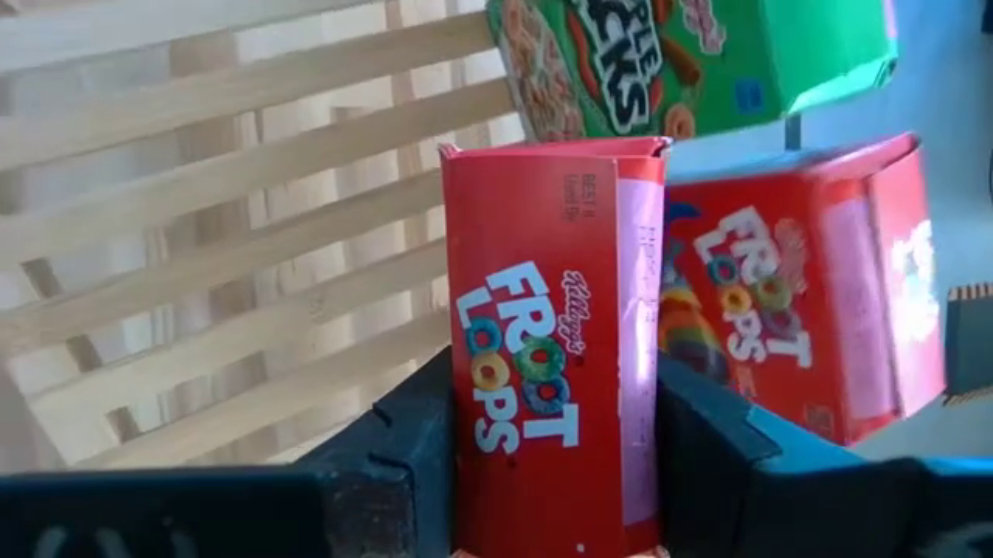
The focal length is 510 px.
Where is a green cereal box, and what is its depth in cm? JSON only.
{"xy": [680, 68], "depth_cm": 12.8}
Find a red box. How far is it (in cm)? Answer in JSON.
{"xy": [798, 304], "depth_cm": 12.7}
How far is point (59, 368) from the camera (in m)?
0.158
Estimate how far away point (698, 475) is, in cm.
7.2
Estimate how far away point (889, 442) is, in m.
2.030
